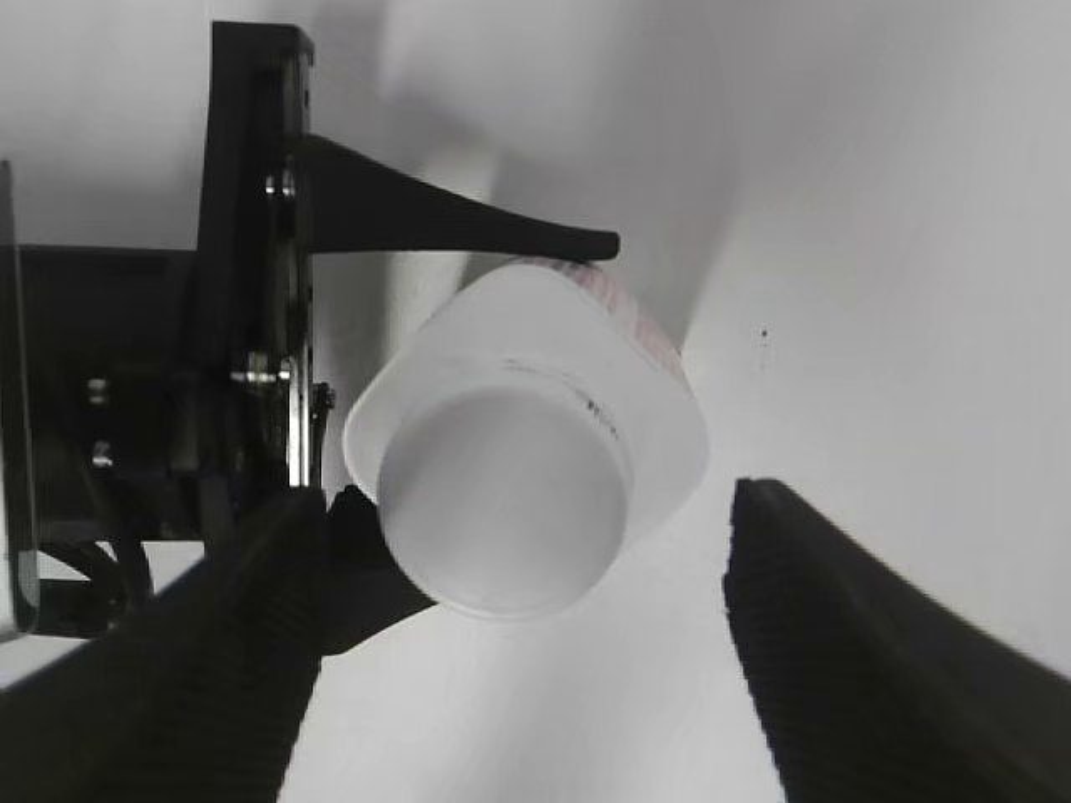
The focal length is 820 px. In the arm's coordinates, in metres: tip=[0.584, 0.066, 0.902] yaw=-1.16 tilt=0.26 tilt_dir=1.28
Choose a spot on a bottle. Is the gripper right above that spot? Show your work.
Bottle: pixel (529, 435)
Spot straight below the gripper: (533, 538)
Gap right in the picture ≈ -0.001 m
Gap up in the picture ≈ 0.016 m
Picture right, in the arm's axes = (cos(yaw), sin(yaw)) = (cos(-1.16), sin(-1.16)) = (0.399, -0.917)
Picture up, in the arm's axes = (-sin(yaw), cos(yaw)) = (0.917, 0.399)
Move = gap right × picture right + gap up × picture up = -0.001 × (0.399, -0.917) + 0.016 × (0.917, 0.399) = (0.014, 0.007) m
New position = tip + move = (0.584, 0.066) + (0.014, 0.007) = (0.598, 0.073) m
Length of the move = √(0.014² + 0.007²) = 0.016 m
Lined up (within 0.02 m)? 0.016 < 0.02, so yes
